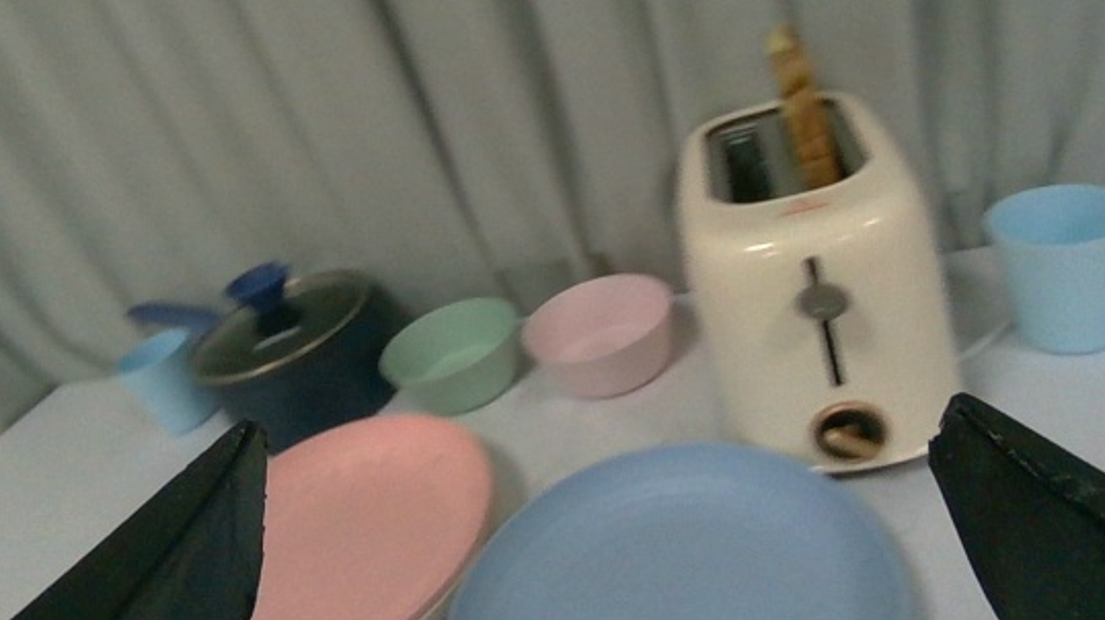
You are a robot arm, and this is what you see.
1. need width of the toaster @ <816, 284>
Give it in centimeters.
12.5 cm.
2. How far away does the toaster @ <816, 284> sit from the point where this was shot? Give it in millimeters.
402 mm.
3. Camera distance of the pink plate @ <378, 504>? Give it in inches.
22.7 in.
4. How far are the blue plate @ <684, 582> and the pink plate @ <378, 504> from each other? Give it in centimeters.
23.4 cm.
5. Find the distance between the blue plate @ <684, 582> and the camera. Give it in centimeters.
43.1 cm.
